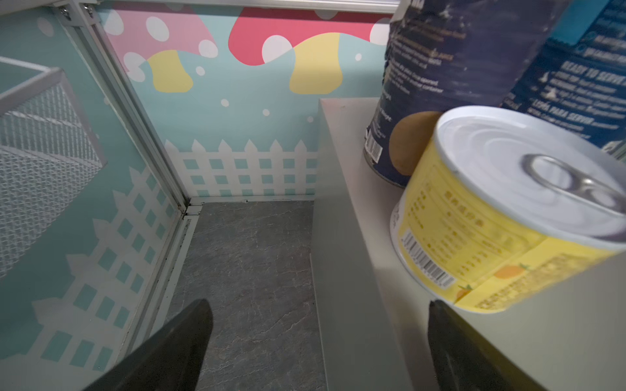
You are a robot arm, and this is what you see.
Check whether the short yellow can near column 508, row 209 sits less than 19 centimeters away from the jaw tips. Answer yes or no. yes
